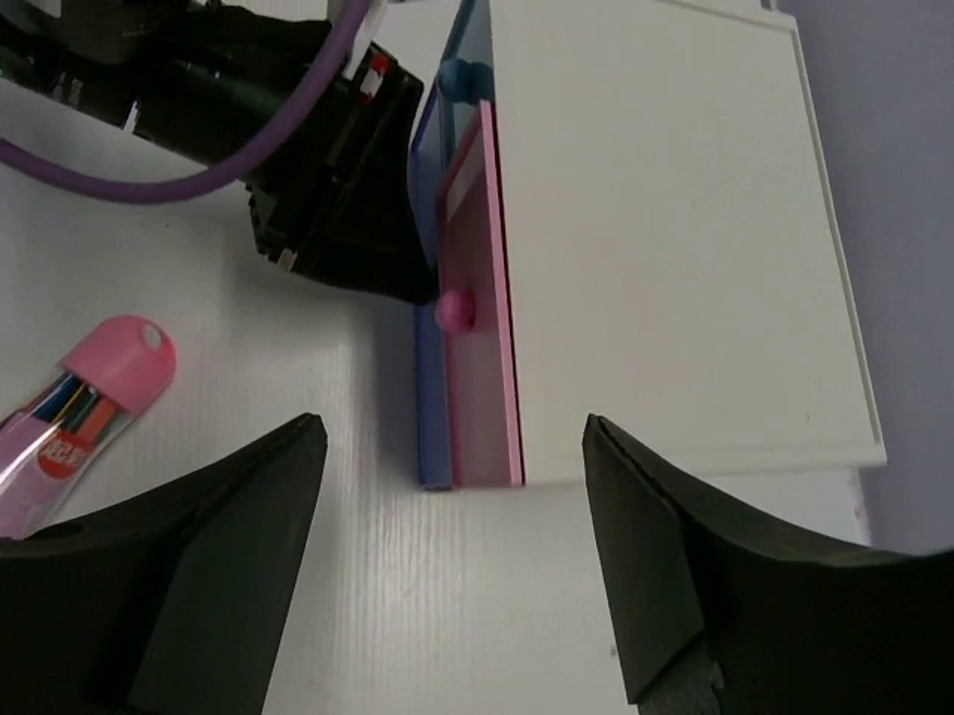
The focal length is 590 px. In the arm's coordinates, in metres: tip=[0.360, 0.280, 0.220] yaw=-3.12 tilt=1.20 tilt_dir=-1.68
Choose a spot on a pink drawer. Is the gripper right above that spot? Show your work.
Pink drawer: at (485, 373)
Where the gripper would land: (349, 488)
Error right in the picture ≈ 0.032 m
Error up in the picture ≈ 0.034 m
Picture right, in the arm's axes = (cos(yaw), sin(yaw)) = (cos(-3.12), sin(-3.12)) = (-1.000, -0.022)
Picture up, in the arm's axes = (-sin(yaw), cos(yaw)) = (0.022, -1.000)
Move = error right * picture right + error up * picture up = 0.032 * (-1.000, -0.022) + 0.034 * (0.022, -1.000) = (-0.031, -0.035) m
Goal = tip + move = (0.360, 0.280) + (-0.031, -0.035) = (0.329, 0.245) m
Distance to move = sqrt((-0.031)^2 + (-0.035)^2) = 0.047 m
Lined up (within 0.02 m)? 0.047 >= 0.02, so no
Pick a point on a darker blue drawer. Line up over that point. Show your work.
Darker blue drawer: at (430, 402)
Where the gripper would land: (349, 488)
Error right in the picture ≈ 0.036 m
Error up in the picture ≈ 0.044 m
Picture right, in the arm's axes = (cos(yaw), sin(yaw)) = (cos(-3.12), sin(-3.12)) = (-1.000, -0.022)
Picture up, in the arm's axes = (-sin(yaw), cos(yaw)) = (0.022, -1.000)
Move = error right * picture right + error up * picture up = 0.036 * (-1.000, -0.022) + 0.044 * (0.022, -1.000) = (-0.035, -0.045) m
Goal = tip + move = (0.360, 0.280) + (-0.035, -0.045) = (0.325, 0.235) m
Distance to move = sqrt((-0.035)^2 + (-0.045)^2) = 0.057 m
Lined up before moving (within 0.02 m)? 0.057 >= 0.02, so no
